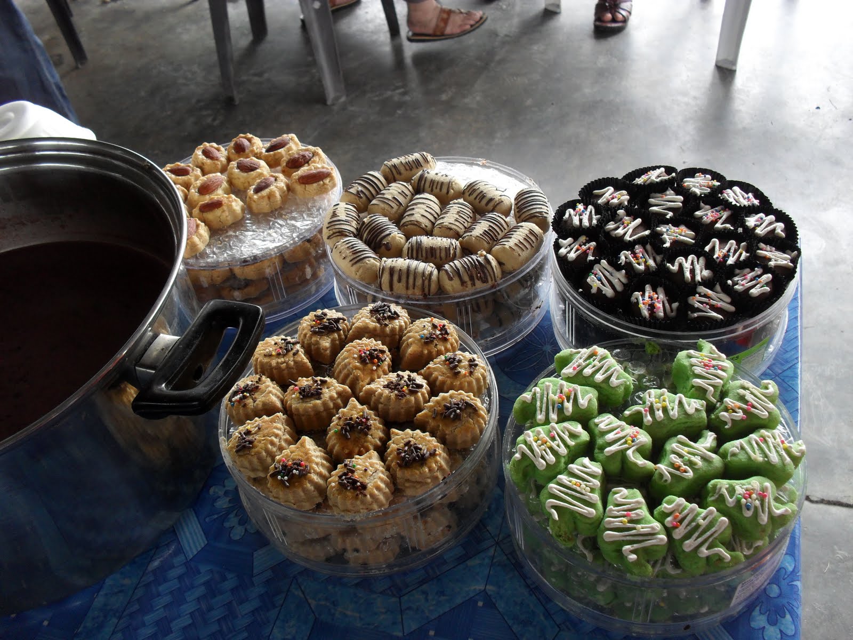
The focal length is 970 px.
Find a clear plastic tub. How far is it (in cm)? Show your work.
Position in the image: (397, 520)
Endpoints: (264, 535), (497, 469)
Size in pixels = sqrt((497 - 264)^2 + (535 - 469)^2) = 242 px
True size ≈ 16.7 cm
Distance = focal length * true size / size in pixels = 970 * 16.7 / 242 = 66.9 cm
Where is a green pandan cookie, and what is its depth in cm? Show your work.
Position in the image: (630, 533)
Endpoints: (617, 487), (643, 576)
Size in pixels = sqrt((643 - 617)^2 + (576 - 487)^2) = 93 px
True size ≈ 5.7 cm
Distance = focal length * true size / size in pixels = 970 * 5.7 / 93 = 59.5 cm
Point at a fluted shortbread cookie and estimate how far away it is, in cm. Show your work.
Position in the image: (299, 476)
Endpoints: (287, 504), (313, 440)
Size in pixels = sqrt((313 - 287)^2 + (504 - 440)^2) = 69 px
True size ≈ 4.6 cm
Distance = focal length * true size / size in pixels = 970 * 4.6 / 69 = 64.7 cm
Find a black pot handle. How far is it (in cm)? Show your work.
Position in the image: (195, 357)
Endpoints: (149, 416), (255, 305)
Size in pixels = sqrt((255 - 149)^2 + (416 - 305)^2) = 153 px
True size ≈ 9.3 cm
Distance = focal length * true size / size in pixels = 970 * 9.3 / 153 = 59.0 cm
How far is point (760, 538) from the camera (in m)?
0.603
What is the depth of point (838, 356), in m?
1.176
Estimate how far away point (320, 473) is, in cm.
65.5
